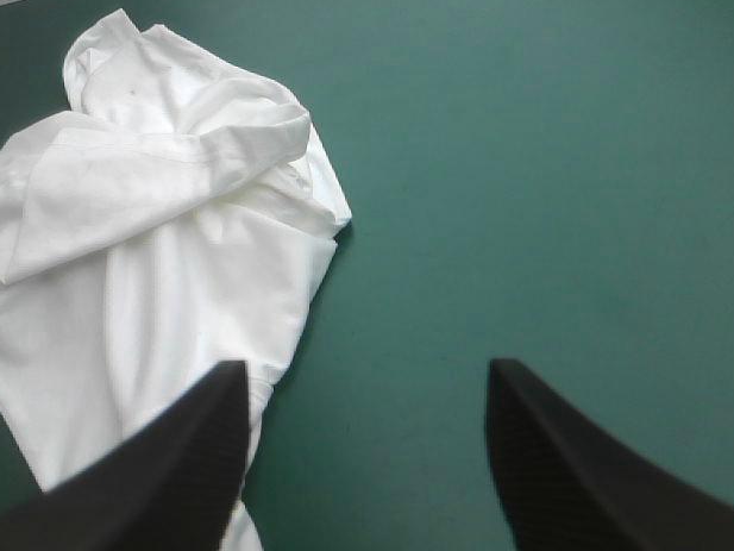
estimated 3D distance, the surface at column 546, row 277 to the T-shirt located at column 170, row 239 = 0.255 meters.
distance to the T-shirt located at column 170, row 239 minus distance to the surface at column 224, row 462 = 0.304 meters.
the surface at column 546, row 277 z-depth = 0.384 meters.
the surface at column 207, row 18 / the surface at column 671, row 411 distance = 0.494 meters.
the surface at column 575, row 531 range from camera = 0.078 meters.
